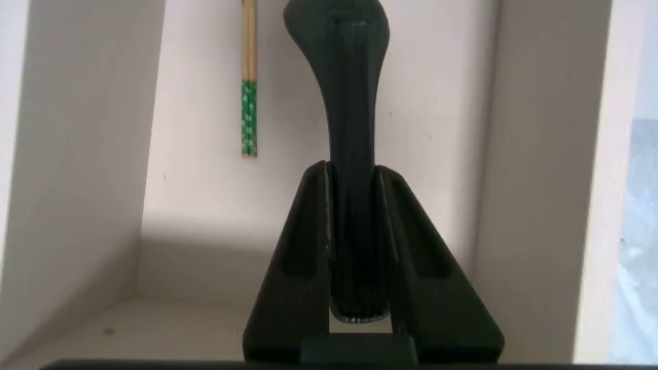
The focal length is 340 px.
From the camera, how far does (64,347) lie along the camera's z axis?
222mm

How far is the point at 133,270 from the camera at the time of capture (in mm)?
318

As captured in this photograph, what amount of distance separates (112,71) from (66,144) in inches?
2.87

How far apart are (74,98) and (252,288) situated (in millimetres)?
213

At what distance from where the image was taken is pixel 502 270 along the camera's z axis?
272 millimetres

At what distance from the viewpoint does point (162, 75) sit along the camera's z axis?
1.068 feet

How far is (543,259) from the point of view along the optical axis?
0.23 metres

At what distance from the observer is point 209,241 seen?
328mm

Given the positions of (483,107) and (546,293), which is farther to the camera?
(483,107)

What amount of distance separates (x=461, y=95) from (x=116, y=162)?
0.32 meters

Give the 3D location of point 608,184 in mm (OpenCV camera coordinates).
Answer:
(161, 1, 190)

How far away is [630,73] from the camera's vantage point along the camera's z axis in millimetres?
189

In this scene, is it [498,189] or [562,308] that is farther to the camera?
[498,189]

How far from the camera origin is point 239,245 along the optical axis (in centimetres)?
32.8

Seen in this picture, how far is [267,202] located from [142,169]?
122 millimetres

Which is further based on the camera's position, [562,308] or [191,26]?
[191,26]

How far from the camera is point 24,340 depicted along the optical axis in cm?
20.8

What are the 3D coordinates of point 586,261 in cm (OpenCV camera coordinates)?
(14.9, 4.5, 19.0)

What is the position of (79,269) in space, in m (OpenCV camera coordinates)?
(-0.183, 0.065, 0.248)

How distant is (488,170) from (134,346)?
1.067 ft

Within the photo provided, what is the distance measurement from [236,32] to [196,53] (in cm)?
4.4
